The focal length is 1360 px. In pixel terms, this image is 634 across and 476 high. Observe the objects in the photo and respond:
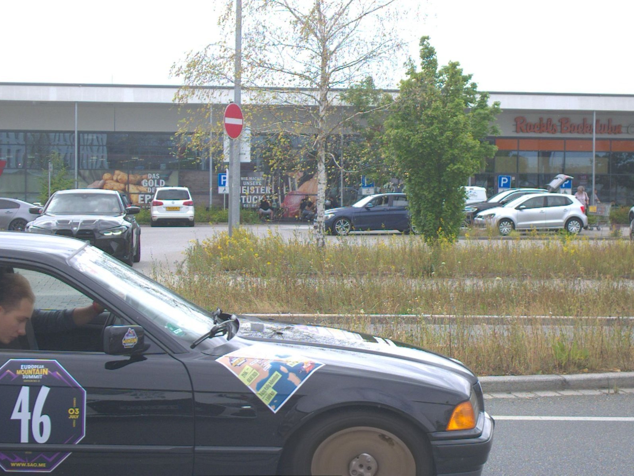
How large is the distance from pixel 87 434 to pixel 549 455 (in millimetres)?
3350

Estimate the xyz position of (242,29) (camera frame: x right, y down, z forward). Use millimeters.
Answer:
(-1337, -3699, 24294)

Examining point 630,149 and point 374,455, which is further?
point 630,149

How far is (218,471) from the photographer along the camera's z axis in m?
5.74

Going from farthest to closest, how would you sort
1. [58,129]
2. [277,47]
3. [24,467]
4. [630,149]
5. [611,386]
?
[630,149] → [58,129] → [277,47] → [611,386] → [24,467]

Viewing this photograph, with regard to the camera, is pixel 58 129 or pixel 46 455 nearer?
pixel 46 455

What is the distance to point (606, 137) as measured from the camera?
72.3 m

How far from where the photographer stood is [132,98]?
64153 mm

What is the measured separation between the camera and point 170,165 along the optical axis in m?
68.9

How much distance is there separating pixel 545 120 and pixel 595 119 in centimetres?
275

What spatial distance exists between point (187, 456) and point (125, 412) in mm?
322

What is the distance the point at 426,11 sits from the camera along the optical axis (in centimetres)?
2404

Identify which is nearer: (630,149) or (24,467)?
(24,467)

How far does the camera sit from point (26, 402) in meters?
5.69

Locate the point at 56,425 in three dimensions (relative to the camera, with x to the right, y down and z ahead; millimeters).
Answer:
(-1091, 778, 5665)

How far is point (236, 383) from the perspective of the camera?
18.8 feet

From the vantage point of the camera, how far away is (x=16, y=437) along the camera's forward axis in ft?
18.4

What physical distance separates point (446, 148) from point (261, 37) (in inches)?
242

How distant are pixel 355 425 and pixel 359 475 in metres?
0.24

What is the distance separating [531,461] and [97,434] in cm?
317

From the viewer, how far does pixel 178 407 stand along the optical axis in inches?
223

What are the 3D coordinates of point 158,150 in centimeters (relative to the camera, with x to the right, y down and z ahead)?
(-808, -439, 6891)

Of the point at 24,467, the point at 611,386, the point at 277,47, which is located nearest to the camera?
the point at 24,467
